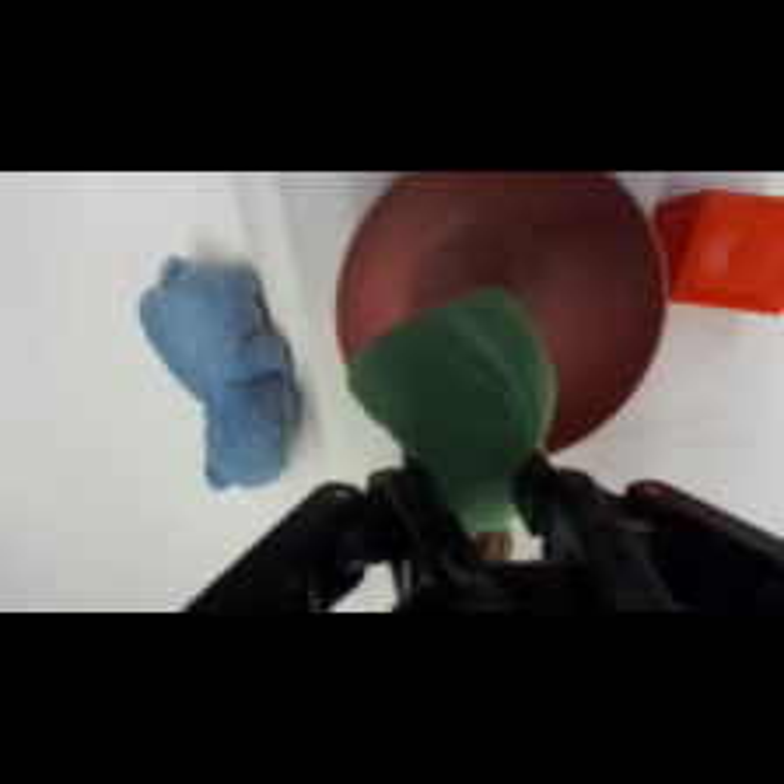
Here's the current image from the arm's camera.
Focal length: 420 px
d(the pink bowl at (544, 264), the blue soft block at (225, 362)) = 214 millimetres
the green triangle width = 60 millimetres
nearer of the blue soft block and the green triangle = The green triangle
